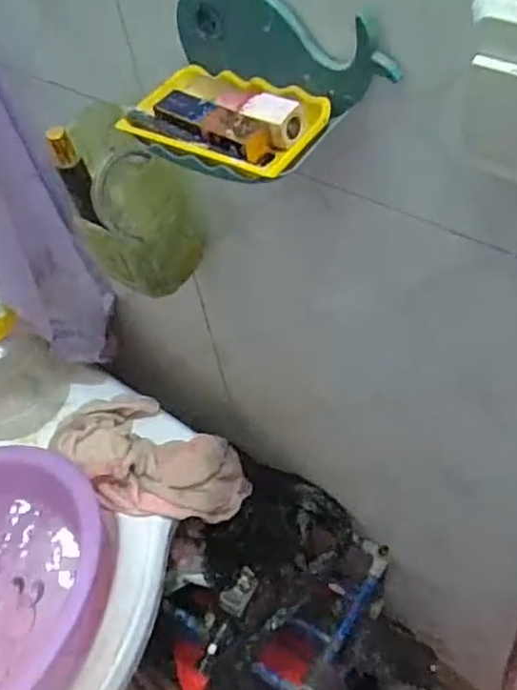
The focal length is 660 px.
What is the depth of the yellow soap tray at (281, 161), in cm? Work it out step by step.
Opposite edges: (115, 127), (331, 108)
True size ≈ 12.8 cm
Size in pixels = sqrt((331 - 115)^2 + (127 - 108)^2) = 217 px
Distance from the camera = focal length * true size / size in pixels = 660 * 12.8 / 217 = 38.9 cm
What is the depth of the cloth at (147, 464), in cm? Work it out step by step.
Opposite edges: (64, 419), (236, 514)
True size ≈ 23.0 cm
Size in pixels = sqrt((236 - 64)^2 + (514 - 419)^2) = 196 px
Distance from the camera = focal length * true size / size in pixels = 660 * 23.0 / 196 = 77.4 cm
